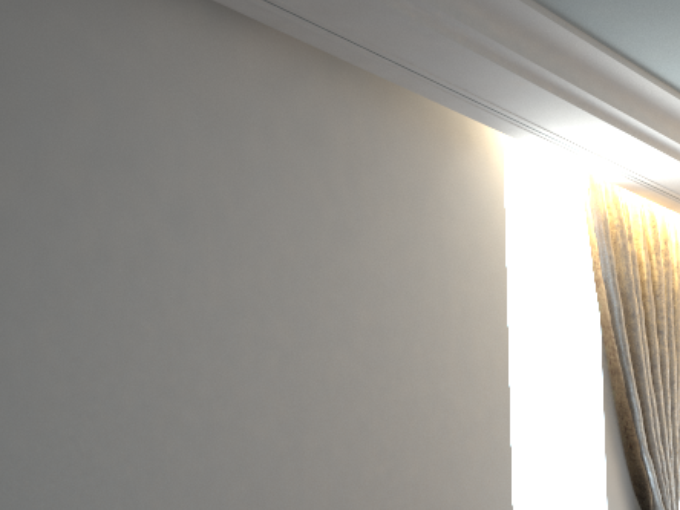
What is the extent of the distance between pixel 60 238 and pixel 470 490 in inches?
140

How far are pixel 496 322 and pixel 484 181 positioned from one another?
0.99 metres

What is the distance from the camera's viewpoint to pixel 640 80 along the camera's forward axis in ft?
29.1

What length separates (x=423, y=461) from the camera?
843 cm

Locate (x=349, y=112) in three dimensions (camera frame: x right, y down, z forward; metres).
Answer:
(0.07, -0.86, 8.35)

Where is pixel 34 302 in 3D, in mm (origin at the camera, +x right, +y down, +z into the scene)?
(-1371, 221, 6298)

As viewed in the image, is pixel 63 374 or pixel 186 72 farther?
pixel 186 72

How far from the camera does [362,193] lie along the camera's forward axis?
27.3 feet

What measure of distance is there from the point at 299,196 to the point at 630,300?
12.5 ft

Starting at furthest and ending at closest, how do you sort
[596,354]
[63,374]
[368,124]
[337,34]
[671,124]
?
[596,354], [671,124], [368,124], [337,34], [63,374]

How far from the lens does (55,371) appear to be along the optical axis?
6.33 metres

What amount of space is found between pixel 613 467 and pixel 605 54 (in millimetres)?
3519

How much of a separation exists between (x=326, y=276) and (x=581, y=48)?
6.98 ft

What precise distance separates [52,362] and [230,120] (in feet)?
6.04

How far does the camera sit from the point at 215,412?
7.08 meters

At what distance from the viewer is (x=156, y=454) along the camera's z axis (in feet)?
22.1

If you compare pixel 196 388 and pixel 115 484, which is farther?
pixel 196 388

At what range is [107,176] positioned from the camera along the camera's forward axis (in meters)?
6.76

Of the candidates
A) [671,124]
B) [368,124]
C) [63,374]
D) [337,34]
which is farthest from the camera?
[671,124]

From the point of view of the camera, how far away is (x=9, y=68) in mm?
6403

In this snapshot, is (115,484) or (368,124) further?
(368,124)

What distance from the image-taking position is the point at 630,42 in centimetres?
837

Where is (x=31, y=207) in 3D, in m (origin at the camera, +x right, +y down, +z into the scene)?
(-1.39, -0.21, 6.37)
